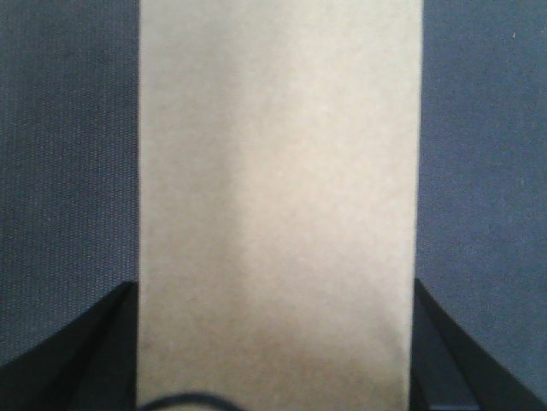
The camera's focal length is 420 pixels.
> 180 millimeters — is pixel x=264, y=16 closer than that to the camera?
Yes.
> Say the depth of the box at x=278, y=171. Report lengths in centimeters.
7.9 centimeters.
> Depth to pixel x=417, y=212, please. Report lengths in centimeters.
24.1 centimeters.
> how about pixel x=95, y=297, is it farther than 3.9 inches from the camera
Yes.
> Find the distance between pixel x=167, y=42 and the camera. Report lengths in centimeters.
8.0 centimeters.
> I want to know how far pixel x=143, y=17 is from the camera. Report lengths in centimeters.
8.0 centimeters.
